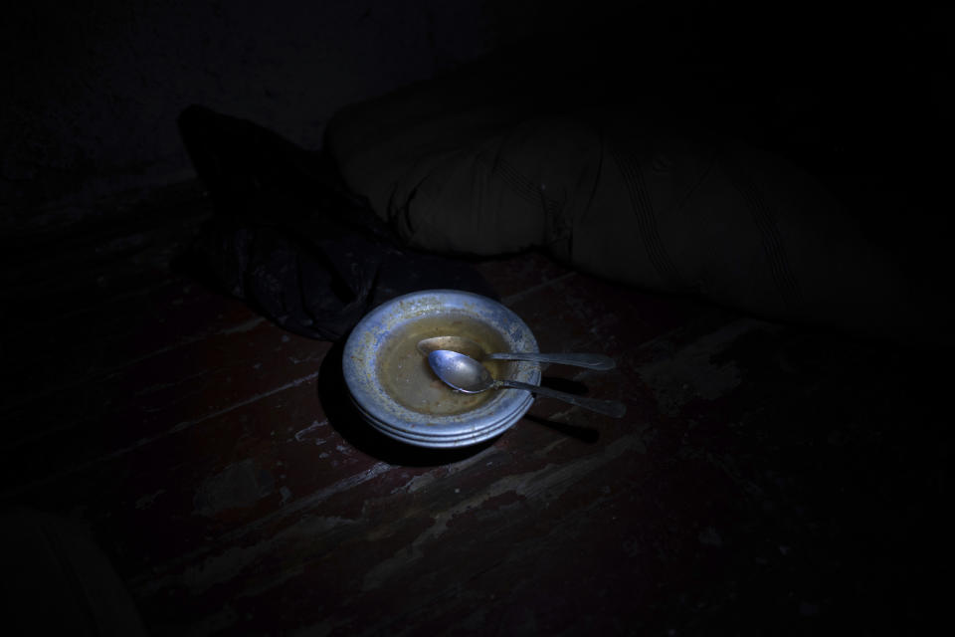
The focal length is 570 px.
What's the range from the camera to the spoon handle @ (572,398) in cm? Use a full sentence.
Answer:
From the viewpoint of this photo, the spoon handle @ (572,398) is 51.2 centimetres away.
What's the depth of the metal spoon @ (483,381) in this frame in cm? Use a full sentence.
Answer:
From the lens, the metal spoon @ (483,381) is about 53.8 centimetres away.
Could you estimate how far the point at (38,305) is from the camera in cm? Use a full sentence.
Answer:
In camera coordinates, the point at (38,305) has a depth of 79.4 centimetres.
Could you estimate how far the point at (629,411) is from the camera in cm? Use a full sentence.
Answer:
Seen from the camera, the point at (629,411) lies at a depth of 64.3 centimetres.
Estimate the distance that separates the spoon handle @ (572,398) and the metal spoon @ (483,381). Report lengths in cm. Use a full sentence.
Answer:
The vector from the spoon handle @ (572,398) to the metal spoon @ (483,381) has a length of 8.4 centimetres.
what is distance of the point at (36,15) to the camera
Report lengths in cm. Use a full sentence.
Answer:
In this image, the depth of the point at (36,15) is roughly 74.5 centimetres.
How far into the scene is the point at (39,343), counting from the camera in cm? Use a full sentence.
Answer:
The point at (39,343) appears at a camera distance of 74.0 centimetres.
